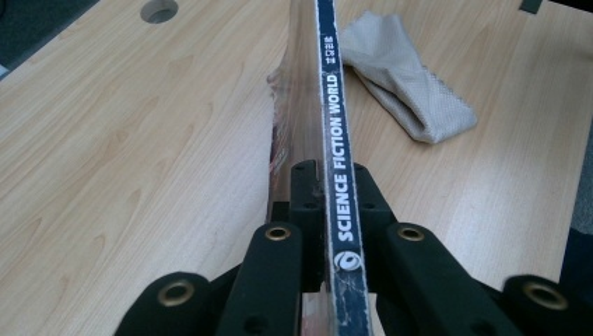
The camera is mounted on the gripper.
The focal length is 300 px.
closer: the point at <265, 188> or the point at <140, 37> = The point at <265, 188>.
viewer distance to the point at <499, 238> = 26.5 cm.
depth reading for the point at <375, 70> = 32.7 cm.
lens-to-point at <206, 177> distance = 29.7 cm.
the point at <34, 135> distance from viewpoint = 32.2 cm.
